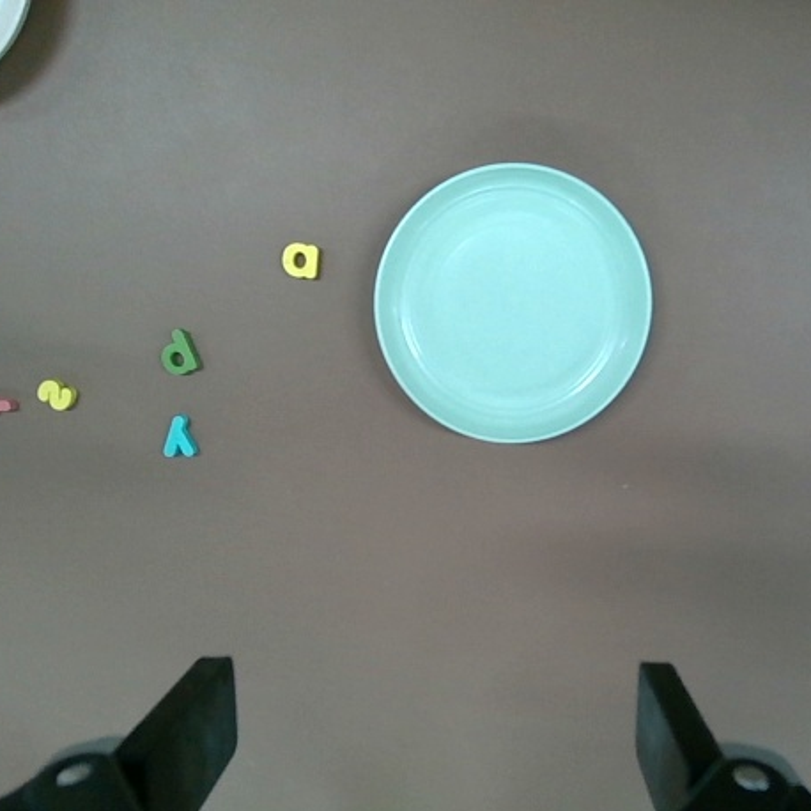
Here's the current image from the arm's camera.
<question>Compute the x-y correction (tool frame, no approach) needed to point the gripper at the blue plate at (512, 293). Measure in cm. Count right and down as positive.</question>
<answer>(3.2, -11.8)</answer>
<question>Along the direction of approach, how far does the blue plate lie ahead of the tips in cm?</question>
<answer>35.7</answer>
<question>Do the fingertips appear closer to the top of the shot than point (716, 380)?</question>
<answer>no</answer>
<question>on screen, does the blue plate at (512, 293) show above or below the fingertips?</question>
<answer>above</answer>
